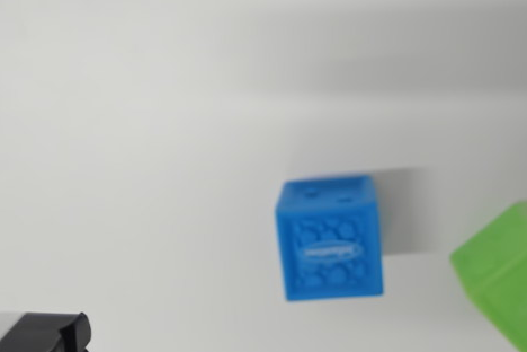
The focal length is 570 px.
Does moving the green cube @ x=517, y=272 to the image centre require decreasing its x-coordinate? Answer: yes
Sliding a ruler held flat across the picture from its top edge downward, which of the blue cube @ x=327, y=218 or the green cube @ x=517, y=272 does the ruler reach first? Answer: the blue cube
